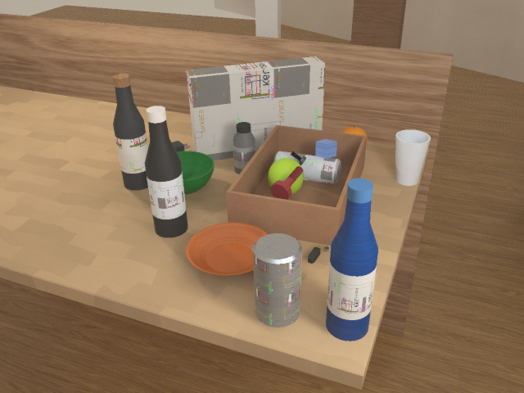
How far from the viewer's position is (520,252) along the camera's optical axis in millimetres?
2082

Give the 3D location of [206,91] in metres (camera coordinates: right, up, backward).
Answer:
(-0.115, 0.220, -1.079)

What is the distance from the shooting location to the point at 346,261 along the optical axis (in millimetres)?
638

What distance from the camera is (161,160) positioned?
843mm

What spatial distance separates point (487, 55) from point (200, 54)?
3.125 meters

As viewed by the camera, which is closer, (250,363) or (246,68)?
(246,68)

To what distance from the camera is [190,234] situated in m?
0.926

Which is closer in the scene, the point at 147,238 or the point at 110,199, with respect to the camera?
the point at 147,238

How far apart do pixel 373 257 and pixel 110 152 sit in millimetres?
773

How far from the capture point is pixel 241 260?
85.3 centimetres

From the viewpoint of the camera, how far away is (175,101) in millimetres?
1590

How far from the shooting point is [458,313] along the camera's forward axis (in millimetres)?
1798

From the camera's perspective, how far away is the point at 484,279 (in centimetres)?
194.7

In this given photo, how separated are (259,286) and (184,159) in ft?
1.555

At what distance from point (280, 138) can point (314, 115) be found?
0.101 meters

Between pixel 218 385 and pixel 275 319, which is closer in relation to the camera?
pixel 275 319

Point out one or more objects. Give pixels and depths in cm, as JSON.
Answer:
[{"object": "bolt", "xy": [284, 187], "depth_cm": 91.8}, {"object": "bottle", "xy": [352, 267], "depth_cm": 64.0}]

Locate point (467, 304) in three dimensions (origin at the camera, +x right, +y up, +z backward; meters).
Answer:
(0.729, -0.383, -1.838)
